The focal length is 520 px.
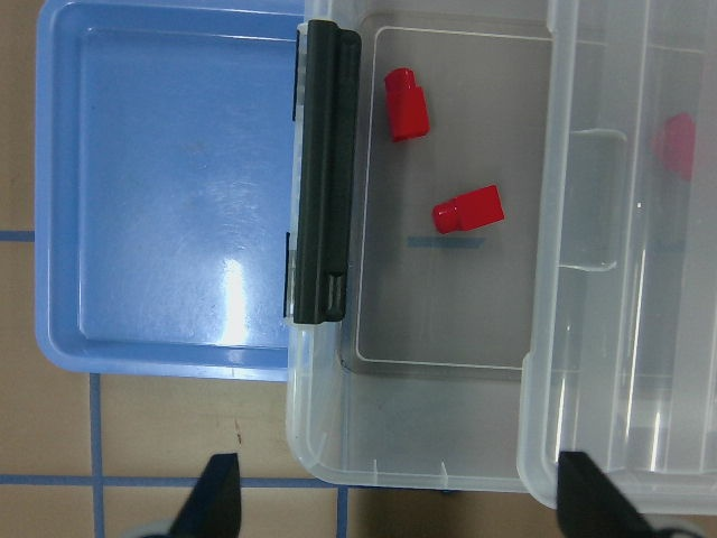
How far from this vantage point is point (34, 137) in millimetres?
473

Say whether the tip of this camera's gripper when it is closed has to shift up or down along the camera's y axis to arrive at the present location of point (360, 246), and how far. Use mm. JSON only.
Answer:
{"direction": "up", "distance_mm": 80}

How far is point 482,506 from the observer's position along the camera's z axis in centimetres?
51.3

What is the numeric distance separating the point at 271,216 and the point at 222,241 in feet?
0.170

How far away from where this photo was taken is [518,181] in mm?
484

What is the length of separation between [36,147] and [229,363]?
251 millimetres

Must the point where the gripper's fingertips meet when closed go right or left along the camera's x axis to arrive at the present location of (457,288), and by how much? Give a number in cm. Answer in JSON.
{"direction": "right", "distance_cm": 7.8}

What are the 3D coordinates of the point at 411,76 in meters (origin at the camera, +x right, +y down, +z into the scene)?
(0.042, -0.165, 0.447)

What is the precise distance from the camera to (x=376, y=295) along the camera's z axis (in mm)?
491

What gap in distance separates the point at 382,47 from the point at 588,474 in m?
0.426

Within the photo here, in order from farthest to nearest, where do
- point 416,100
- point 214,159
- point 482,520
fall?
point 482,520 > point 214,159 > point 416,100

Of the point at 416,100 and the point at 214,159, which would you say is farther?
the point at 214,159

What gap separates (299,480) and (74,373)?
0.784 ft

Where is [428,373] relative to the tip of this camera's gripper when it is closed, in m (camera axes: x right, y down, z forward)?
(0.051, 0.043, 0.338)

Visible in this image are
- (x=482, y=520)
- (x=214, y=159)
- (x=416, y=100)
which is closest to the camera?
(x=416, y=100)

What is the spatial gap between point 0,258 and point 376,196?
35.6 centimetres

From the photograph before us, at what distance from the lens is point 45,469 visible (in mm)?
502

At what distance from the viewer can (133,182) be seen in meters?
0.478

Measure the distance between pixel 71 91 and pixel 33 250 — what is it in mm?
151

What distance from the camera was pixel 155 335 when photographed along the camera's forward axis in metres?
0.491

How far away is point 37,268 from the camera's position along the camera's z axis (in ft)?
1.498

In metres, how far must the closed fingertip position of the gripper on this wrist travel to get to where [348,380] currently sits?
0.331

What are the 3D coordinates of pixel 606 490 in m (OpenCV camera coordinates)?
(0.057, 0.052, 0.121)

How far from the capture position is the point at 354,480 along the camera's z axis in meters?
0.326

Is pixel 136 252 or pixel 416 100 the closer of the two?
pixel 416 100

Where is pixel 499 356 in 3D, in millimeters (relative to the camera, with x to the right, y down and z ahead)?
(131, 85, 498)

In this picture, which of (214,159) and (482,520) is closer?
(214,159)
